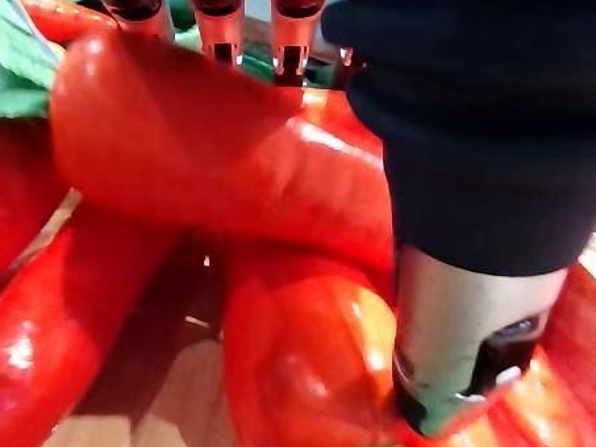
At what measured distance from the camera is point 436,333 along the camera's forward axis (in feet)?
0.228

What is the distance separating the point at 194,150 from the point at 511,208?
56 millimetres

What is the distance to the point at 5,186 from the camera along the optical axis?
0.079m

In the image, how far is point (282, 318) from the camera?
86mm

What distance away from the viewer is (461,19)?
4.4 cm

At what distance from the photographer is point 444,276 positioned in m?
0.064

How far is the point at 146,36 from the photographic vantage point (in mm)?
79

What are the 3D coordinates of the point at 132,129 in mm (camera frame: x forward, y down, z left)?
(76, -19, 33)

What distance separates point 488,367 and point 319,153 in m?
0.050

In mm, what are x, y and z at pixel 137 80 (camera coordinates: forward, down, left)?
(76, -28, 32)

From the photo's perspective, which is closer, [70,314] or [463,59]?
[463,59]

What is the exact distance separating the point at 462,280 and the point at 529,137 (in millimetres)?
24

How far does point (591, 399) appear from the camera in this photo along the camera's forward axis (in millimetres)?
98

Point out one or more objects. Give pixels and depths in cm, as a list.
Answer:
- carrot [219, 159]: 8.0 cm

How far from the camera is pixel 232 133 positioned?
0.263ft

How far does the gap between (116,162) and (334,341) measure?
0.057m

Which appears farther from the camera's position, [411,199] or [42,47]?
[42,47]
